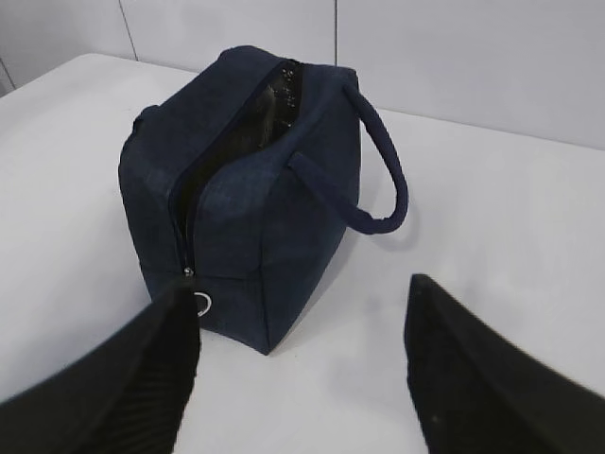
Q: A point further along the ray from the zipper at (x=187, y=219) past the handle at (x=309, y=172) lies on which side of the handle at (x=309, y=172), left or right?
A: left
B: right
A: B
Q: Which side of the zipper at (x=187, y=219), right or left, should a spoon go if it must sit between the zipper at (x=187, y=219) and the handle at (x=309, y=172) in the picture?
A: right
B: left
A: A
